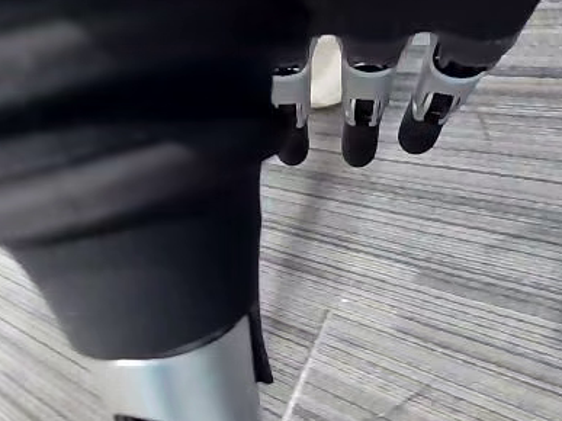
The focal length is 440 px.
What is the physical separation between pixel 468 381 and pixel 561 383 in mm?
80

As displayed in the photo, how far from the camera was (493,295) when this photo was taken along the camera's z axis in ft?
1.458

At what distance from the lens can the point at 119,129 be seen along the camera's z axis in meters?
0.053

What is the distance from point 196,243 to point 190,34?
0.083 feet

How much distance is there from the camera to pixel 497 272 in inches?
17.80

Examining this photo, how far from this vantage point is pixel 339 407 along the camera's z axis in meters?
0.461

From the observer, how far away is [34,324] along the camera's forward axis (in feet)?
2.431

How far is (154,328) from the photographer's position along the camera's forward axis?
0.060 meters

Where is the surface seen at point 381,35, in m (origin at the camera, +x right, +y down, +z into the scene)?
(0.019, -0.033, 0.089)

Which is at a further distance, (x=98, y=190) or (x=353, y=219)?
(x=353, y=219)

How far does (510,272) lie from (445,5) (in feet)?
1.424

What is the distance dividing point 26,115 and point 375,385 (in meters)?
0.468

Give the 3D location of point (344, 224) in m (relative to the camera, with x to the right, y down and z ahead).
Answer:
(0.081, 0.018, 0.559)

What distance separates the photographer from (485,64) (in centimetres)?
11.3

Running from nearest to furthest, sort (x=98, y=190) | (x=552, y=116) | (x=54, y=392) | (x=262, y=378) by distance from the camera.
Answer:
(x=98, y=190), (x=262, y=378), (x=552, y=116), (x=54, y=392)

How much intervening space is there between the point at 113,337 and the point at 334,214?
1.702ft

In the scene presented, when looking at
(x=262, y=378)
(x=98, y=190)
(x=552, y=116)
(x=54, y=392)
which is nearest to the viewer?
(x=98, y=190)

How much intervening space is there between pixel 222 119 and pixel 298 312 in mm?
490

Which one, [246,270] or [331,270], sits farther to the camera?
[331,270]

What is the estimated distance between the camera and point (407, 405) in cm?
43.2

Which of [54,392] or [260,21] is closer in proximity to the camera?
[260,21]

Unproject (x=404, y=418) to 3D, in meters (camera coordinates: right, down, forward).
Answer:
(0.127, 0.214, 0.428)

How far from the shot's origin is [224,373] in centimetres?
6.5
